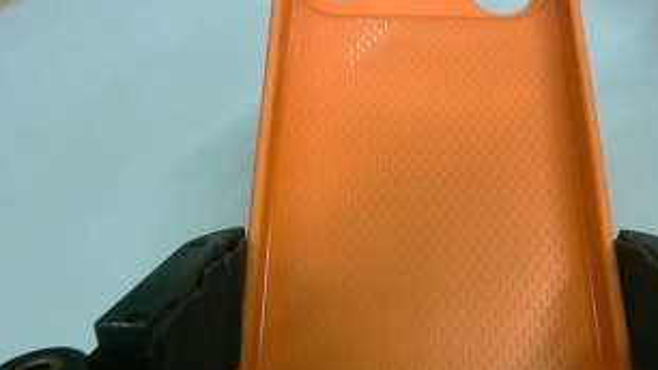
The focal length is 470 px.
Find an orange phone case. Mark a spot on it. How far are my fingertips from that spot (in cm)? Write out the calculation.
Where the fingertips would meet: at (424, 272), depth ≈ 11.4 cm
Orange phone case: at (437, 347), depth ≈ 8.9 cm
Ahead = object depth - fingertip depth = 8.9 - 11.4 = -2.5 cm
Right of the fingertips ≈ 0.0 cm
Down from the fingertips ≈ 1.3 cm
Straight-line distance = √(ahead² + right² + down²) = √((-2.5)² + 0.0² + 1.3²) = 2.8 cm
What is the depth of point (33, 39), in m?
0.265
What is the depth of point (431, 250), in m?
0.095
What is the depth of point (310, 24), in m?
0.112
